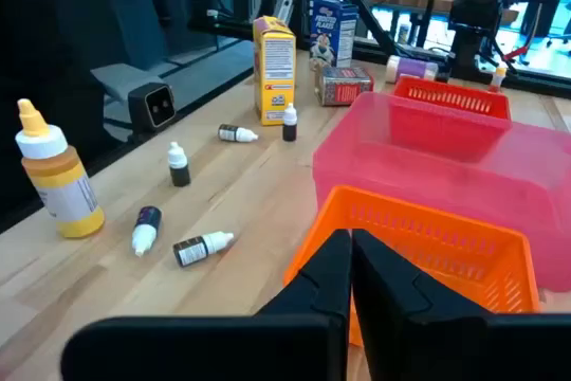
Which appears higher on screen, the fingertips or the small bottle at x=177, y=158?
the small bottle at x=177, y=158

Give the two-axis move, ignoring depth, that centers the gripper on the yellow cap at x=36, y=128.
217 mm left / 10 mm up

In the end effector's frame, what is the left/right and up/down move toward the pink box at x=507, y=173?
212 mm right / 74 mm down

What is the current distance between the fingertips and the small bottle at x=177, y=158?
288 mm

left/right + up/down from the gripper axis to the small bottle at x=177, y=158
159 mm left / 37 mm down

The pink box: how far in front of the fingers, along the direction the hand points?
304 mm

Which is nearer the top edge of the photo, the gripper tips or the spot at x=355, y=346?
the gripper tips

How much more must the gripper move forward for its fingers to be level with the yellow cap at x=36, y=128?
147 mm

